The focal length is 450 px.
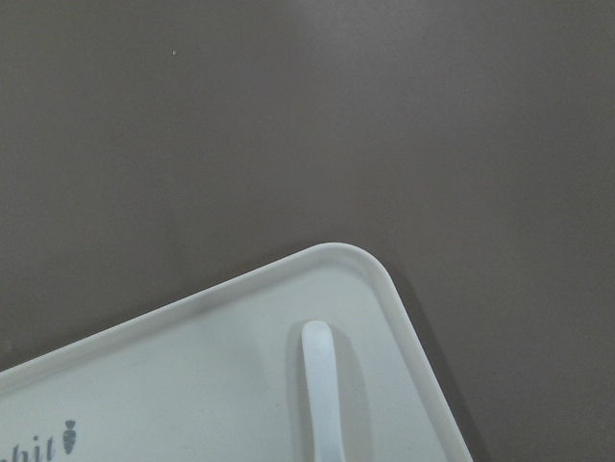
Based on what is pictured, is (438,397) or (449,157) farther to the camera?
(449,157)

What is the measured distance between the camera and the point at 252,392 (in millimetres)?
248

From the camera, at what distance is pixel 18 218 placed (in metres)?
0.27

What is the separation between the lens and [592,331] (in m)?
0.26

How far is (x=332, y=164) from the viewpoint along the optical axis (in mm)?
276

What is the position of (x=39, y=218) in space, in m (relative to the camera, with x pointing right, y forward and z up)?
(-0.160, 0.266, 0.009)

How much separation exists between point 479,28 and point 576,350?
212 mm

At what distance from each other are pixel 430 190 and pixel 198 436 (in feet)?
0.64

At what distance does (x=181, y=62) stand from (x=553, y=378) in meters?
0.29

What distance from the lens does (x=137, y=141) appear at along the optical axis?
27.7cm

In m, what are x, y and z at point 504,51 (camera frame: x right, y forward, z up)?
(0.129, 0.293, 0.120)

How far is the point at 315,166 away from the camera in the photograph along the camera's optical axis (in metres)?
0.28

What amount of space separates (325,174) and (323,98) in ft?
0.17

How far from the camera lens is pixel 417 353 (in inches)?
9.86

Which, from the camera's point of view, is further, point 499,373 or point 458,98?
point 458,98

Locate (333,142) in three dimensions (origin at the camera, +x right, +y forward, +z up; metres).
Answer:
(0.016, 0.279, 0.057)

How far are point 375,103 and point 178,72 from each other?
0.13m

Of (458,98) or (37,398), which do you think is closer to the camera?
(37,398)

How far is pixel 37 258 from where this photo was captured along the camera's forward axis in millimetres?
262

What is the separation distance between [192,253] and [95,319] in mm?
65

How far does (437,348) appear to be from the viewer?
10.07 inches
